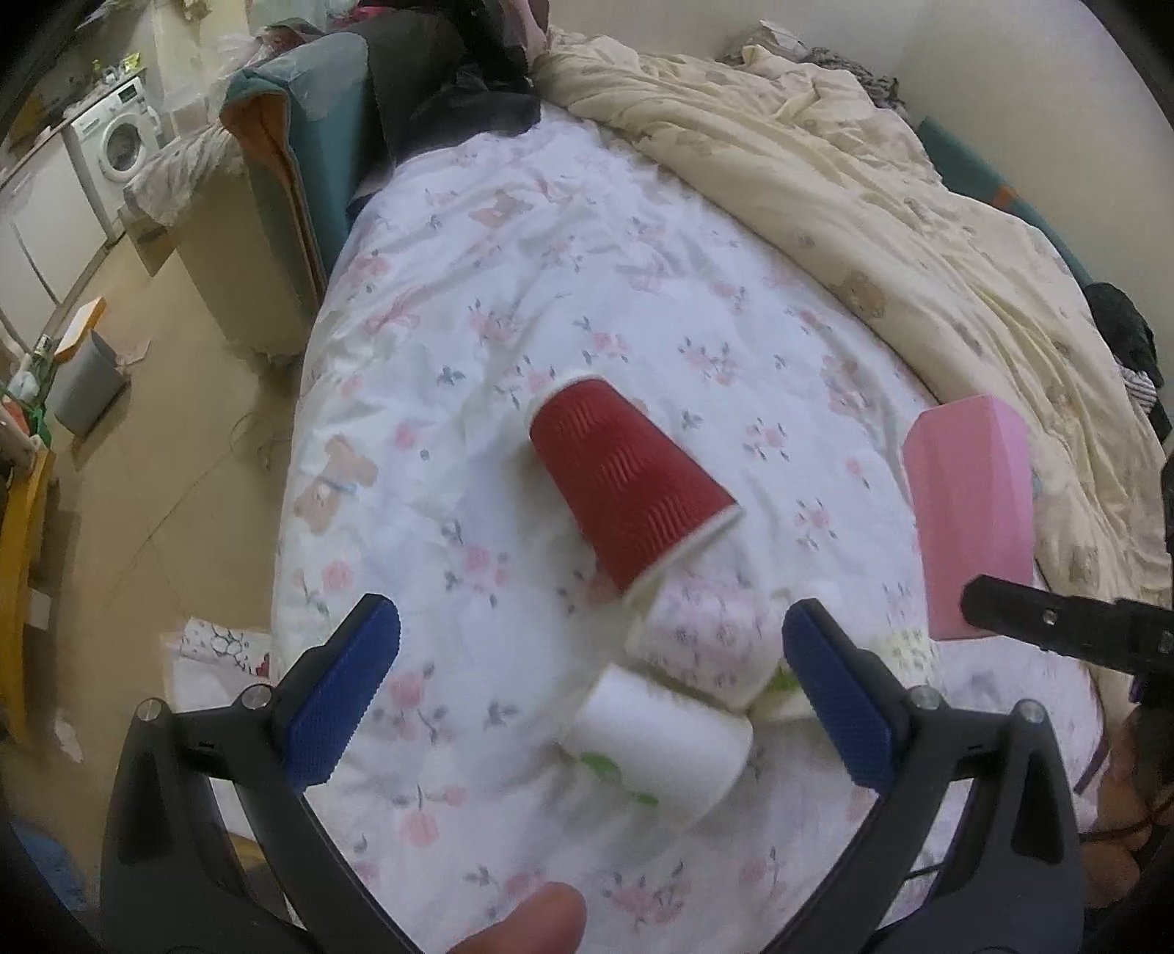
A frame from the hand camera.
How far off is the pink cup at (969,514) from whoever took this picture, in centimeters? About 12.8 centimeters.
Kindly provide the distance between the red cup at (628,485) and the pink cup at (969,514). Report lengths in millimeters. Just about 162 millimeters.
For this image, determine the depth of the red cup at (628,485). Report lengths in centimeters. It's roughly 22.9 centimeters from the lens.
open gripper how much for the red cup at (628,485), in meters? About 0.068 meters across.
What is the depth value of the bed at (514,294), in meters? The depth is 0.362 meters.
